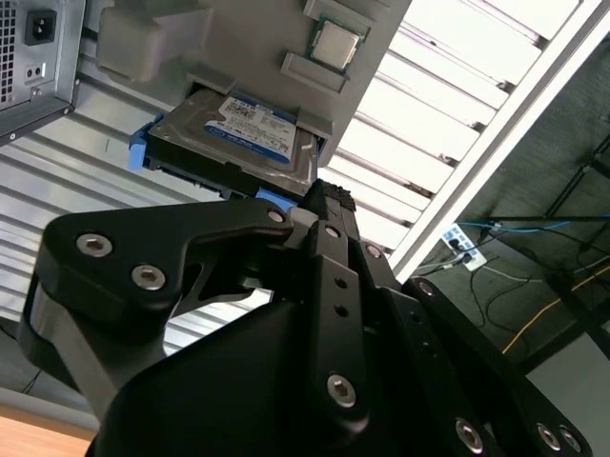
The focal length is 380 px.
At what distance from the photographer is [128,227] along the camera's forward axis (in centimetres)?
8.1

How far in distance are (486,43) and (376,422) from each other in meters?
0.341

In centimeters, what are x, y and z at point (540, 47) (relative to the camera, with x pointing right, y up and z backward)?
(20.1, 15.2, -31.6)

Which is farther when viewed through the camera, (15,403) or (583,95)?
(15,403)

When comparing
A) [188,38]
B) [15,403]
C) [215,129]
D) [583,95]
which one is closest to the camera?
[215,129]

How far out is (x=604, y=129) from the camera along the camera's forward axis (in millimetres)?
1166

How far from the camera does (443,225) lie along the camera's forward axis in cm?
40.8

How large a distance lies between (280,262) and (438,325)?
48mm

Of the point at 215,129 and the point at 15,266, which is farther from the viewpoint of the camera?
the point at 15,266

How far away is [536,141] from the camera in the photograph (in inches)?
47.02

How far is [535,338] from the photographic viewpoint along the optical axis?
1646mm

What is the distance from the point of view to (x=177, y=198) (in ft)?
1.330

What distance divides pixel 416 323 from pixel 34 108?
1.167ft

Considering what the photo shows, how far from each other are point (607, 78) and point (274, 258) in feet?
4.598

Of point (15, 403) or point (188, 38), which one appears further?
point (15, 403)

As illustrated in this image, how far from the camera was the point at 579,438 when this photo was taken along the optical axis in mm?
81

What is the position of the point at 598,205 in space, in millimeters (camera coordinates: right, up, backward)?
(1013, 74, -1284)

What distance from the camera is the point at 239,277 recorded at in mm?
107

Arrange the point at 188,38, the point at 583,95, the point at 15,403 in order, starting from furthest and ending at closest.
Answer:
the point at 15,403 > the point at 583,95 > the point at 188,38

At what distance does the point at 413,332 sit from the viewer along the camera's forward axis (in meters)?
0.086

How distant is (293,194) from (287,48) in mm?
160

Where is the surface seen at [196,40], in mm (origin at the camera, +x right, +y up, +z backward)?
(-85, 148, -299)

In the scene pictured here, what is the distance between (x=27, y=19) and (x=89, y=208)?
7.99 inches
